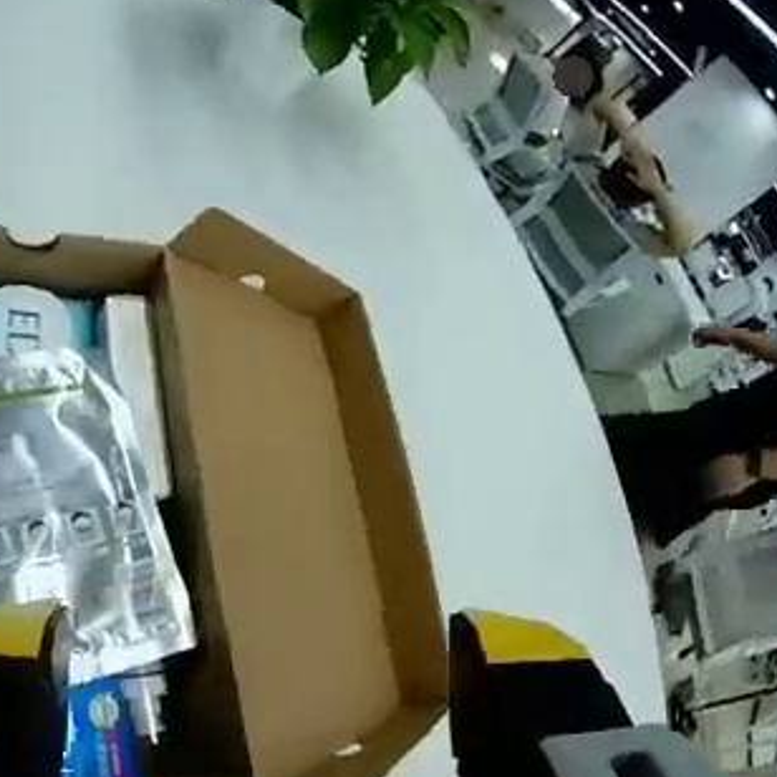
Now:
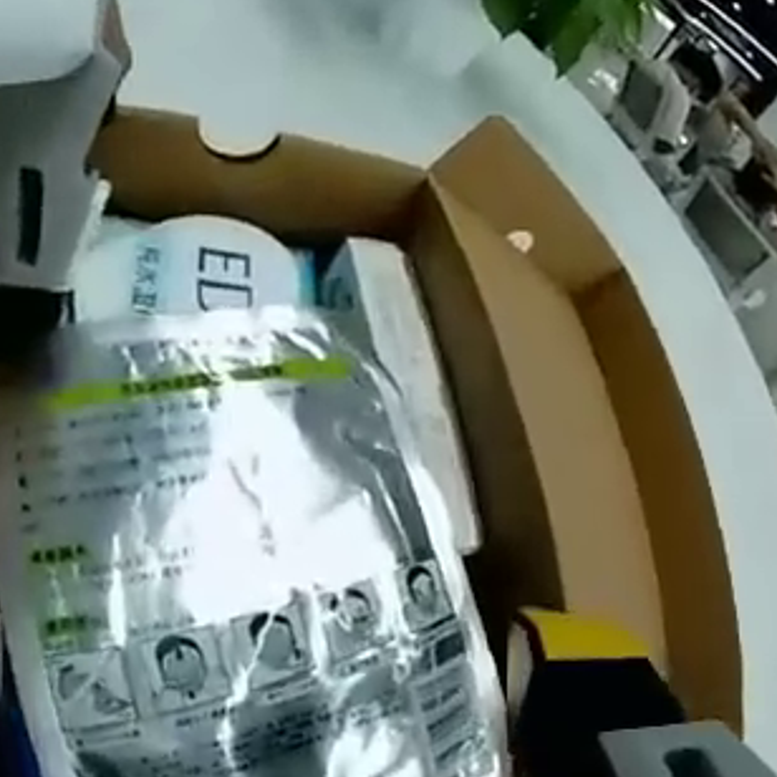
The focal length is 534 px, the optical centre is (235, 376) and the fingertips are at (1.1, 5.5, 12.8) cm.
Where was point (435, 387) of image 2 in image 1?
[151, 397]
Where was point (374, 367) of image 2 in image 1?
[108, 386]
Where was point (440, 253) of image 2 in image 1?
[165, 305]
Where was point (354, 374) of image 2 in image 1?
[92, 391]
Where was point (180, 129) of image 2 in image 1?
out of view
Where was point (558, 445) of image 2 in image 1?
[228, 434]
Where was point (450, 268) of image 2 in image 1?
[168, 316]
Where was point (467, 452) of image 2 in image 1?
[167, 437]
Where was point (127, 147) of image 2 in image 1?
out of view
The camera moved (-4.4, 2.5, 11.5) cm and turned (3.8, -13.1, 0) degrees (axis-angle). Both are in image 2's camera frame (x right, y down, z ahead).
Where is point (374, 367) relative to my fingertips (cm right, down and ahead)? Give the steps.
In image 1: (108, 386)
Lens distortion: small
With the camera's turn undone = (108, 386) rotated by (-3.8, 13.1, 0) degrees = (232, 421)
Disparity in x = 232 − 374 = -142 px
Pixels from centre = 232 − 235 = -3 px
Depth = (focal length × move right − pixels from centre × move ahead) / disparity = (534 × (-4.4) − (-3) × 11.5) / (-142) = (-2349.6 − (-34.5)) / (-142) = -2315.1 / (-142) = 16.3 cm
Right of the camera = (x − centre x) × depth / focal length = (374 − 235) × 16.3 / 534 = 4.2 cm
Down from the camera = (y − centre y) × depth / focal length = (367 − 376) × 16.3 / 534 = -0.3 cm
From the fingertips = (right, down, depth) − fingertips = (4.2, -0.3, 16.3) − (1.1, 5.5, 12.8) = (3.1, -5.8, 3.5) cm
Between the fingers? no
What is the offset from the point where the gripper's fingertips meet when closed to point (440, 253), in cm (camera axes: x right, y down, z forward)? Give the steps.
In image 1: (165, 305)
Lens distortion: too large to triangulate
Estimated depth ≈ 17.4 cm
Right of the camera ≈ 7.2 cm
Down from the camera ≈ -4.3 cm
From the fingertips = (right, down, depth) − fingertips = (7.2, -4.3, 17.4) − (1.1, 5.5, 12.8) = (6.1, -9.8, 4.6) cm
Between the fingers? no
